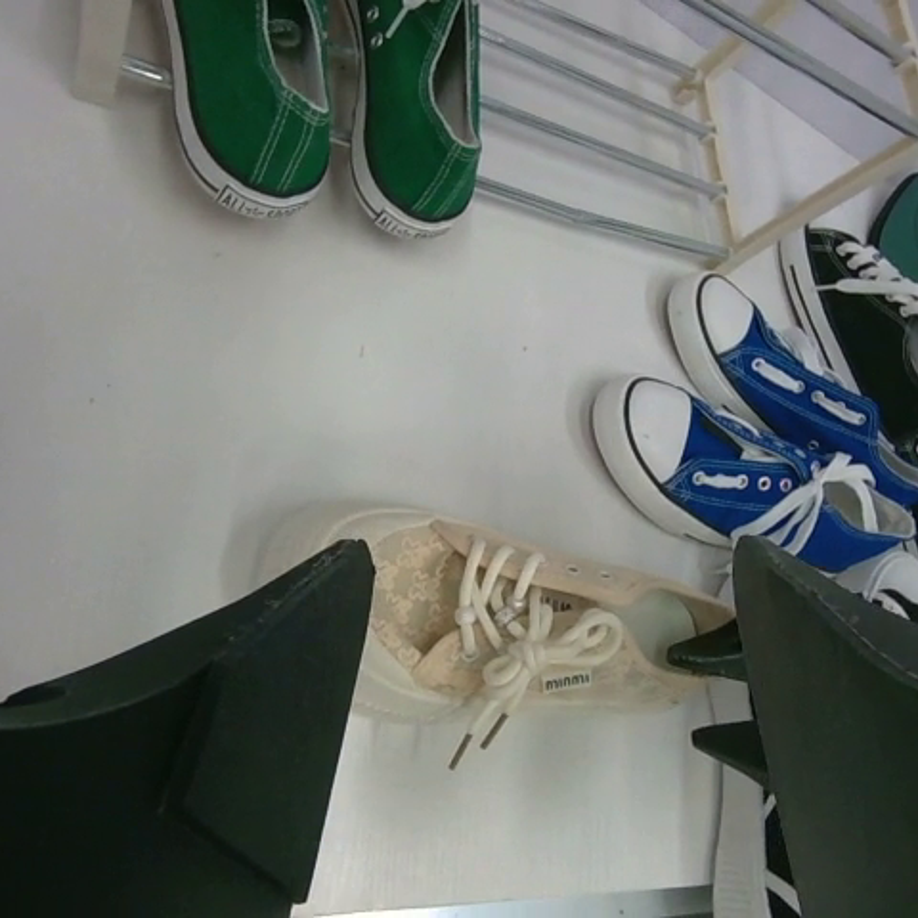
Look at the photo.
(1) A list sorted from nearest to farthest from the camera puts the blue sneaker located at 767,373 before the beige sneaker located at 500,622. Is that order wrong or correct?
Solution: wrong
(2) If this photo were flipped left-to-right, would the blue sneaker located at 767,373 appear to the left or right of the green sneaker located at 417,77?
Solution: left
(3) Suppose a sound pulse were emitted from the camera. Which would it hit sooner, the blue sneaker located at 767,373 or the beige sneaker located at 500,622?
Solution: the beige sneaker
(4) With x increasing rightward in the image, would sorting the list [the beige sneaker located at 500,622, the blue sneaker located at 767,373] by descending x leave it unchanged?
Solution: no
